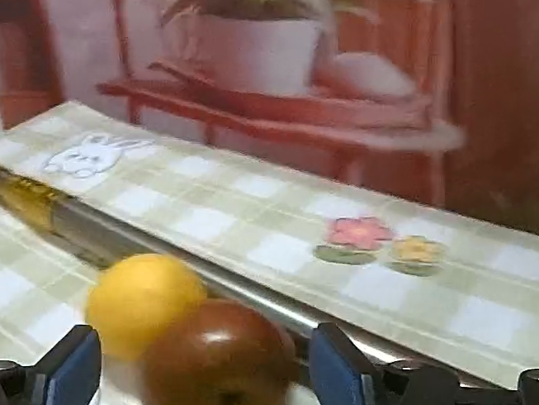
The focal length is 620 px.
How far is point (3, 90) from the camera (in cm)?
94.2
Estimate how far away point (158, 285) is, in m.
0.281
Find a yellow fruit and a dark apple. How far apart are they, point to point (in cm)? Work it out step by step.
Yellow fruit: at (148, 291), depth ~ 28.0 cm
Dark apple: at (217, 377), depth ~ 23.0 cm
Gap in the image plane ~ 4.0 cm
Depth gap = 28.0 - 23.0 = 5.0 cm
Distance = sqrt(gap in the image plane**2 + depth gap**2) = sqrt(4.0**2 + 5.0**2) = 6.4 cm
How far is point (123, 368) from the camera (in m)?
0.304
